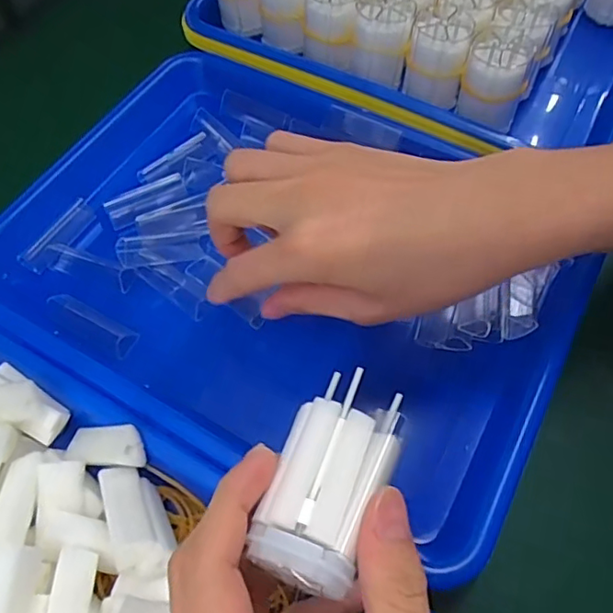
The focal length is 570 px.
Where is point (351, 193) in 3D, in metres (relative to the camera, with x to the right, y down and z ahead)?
(0.019, -0.048, 0.239)

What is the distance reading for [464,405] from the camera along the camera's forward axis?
31.3 centimetres

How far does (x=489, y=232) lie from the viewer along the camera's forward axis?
23.2 centimetres

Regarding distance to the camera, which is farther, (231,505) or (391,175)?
(391,175)

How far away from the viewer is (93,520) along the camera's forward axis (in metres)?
0.27

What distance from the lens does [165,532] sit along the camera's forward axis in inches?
10.02

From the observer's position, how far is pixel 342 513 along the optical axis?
189 mm

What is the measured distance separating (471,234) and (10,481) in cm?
23.3

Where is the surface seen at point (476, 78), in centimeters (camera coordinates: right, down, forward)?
(10.7, -14.4, 35.2)

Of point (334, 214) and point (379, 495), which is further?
point (334, 214)

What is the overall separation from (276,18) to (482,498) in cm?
34.9

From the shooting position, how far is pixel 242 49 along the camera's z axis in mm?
410

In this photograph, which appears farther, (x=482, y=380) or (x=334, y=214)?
(x=482, y=380)

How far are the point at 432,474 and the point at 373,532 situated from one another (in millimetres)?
128

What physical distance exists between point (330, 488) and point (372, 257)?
9.3cm

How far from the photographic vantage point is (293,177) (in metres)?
0.25

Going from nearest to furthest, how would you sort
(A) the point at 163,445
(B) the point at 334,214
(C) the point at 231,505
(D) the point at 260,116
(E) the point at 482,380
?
(C) the point at 231,505
(B) the point at 334,214
(A) the point at 163,445
(E) the point at 482,380
(D) the point at 260,116

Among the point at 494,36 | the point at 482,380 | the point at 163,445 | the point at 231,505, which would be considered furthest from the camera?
the point at 494,36

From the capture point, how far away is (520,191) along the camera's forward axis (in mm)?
236

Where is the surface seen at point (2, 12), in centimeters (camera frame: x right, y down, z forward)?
(-72.8, -70.4, 132.7)

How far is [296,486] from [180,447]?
105 millimetres

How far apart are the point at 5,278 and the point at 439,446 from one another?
280mm

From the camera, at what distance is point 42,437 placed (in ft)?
0.94
